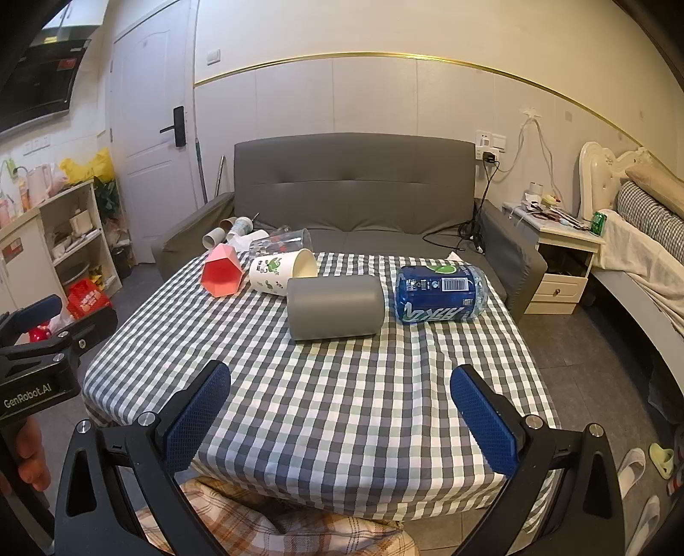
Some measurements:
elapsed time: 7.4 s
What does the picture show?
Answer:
A room where gripper jaws face a checked-cloth table holding several containers lying on their sides, with a grey sofa behind it and a bed to the right.
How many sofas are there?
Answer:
There is one sofa.
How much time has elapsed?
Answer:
7.4 seconds
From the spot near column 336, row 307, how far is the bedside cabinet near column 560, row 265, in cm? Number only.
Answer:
136.3
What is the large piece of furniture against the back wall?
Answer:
A grey sofa.
